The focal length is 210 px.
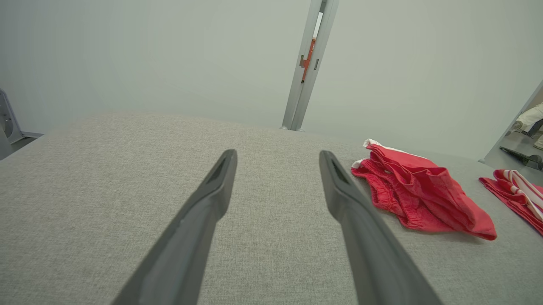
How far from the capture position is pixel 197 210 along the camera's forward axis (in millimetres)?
70

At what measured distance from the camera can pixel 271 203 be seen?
0.858 ft

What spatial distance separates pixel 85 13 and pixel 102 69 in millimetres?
162

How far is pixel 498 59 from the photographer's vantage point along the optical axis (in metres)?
0.730

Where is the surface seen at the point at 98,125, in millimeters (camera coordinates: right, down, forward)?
(-309, -37, 358)

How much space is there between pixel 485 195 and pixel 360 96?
48.1 centimetres

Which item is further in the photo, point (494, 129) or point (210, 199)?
point (494, 129)

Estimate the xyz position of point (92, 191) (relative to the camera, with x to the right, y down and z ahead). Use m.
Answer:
(-0.205, 0.053, 0.229)

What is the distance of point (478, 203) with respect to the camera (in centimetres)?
35.6

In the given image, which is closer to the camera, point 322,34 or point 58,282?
point 58,282

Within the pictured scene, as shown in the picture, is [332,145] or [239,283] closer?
[239,283]

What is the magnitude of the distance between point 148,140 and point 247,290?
0.899ft

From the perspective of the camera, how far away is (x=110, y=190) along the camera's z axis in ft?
0.769

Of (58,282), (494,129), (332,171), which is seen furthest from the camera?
(494,129)

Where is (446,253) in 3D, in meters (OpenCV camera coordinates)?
(0.218, 0.135, 0.247)

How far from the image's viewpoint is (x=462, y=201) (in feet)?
0.794

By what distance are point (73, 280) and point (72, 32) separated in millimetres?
766

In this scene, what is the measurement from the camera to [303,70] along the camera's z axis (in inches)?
27.69

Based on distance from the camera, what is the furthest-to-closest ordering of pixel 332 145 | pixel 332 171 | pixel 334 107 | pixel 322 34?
pixel 334 107 > pixel 322 34 > pixel 332 145 > pixel 332 171

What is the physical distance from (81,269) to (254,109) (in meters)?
0.650

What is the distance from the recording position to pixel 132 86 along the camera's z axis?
2.245ft

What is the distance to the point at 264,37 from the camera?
25.32 inches

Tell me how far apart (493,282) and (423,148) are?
2.687ft
